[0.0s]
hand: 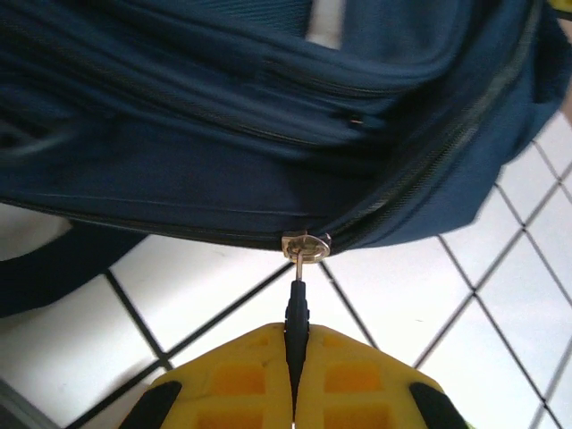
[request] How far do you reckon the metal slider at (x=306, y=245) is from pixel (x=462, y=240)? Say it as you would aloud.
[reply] two hundred seventeen millimetres
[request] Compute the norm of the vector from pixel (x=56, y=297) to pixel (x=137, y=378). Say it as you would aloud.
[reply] forty-nine millimetres
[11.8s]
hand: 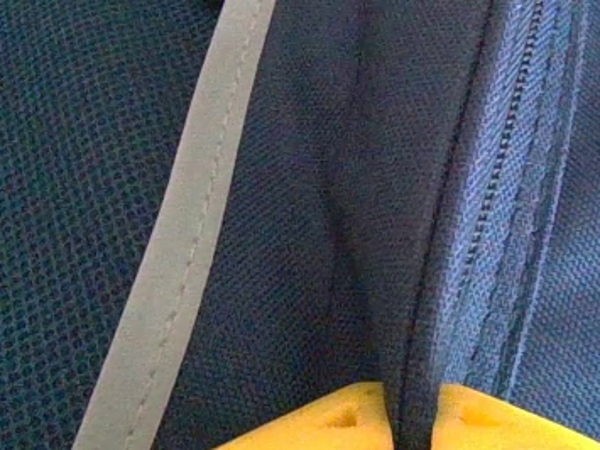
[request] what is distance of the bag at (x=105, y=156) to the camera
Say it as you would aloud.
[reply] one hundred twenty-four millimetres
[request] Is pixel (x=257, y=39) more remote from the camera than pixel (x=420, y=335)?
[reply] yes
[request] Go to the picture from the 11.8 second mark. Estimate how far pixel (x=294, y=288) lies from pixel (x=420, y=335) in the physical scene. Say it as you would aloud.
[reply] thirty-one millimetres
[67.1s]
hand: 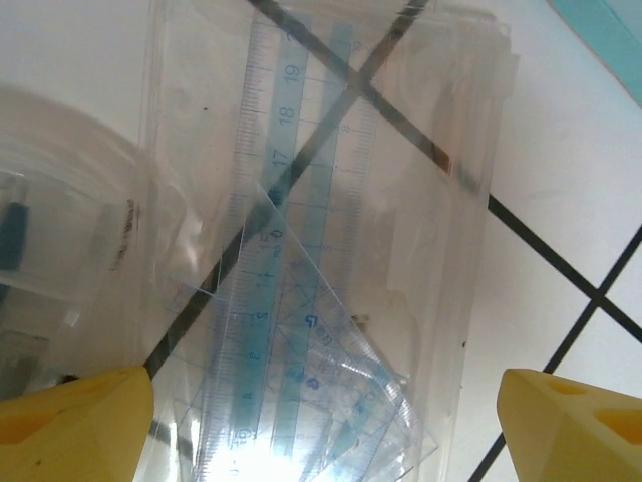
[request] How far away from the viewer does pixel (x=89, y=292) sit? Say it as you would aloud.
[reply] ninety-two millimetres
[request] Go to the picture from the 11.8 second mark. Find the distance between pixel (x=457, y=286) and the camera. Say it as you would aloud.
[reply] eighty-two millimetres
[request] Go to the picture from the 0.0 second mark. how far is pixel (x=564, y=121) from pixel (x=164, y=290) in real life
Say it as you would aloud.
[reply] four hundred seventy-four millimetres
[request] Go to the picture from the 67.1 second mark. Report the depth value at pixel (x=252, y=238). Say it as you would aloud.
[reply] ninety-nine millimetres
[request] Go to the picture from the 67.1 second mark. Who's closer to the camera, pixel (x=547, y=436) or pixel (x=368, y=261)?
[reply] pixel (x=547, y=436)
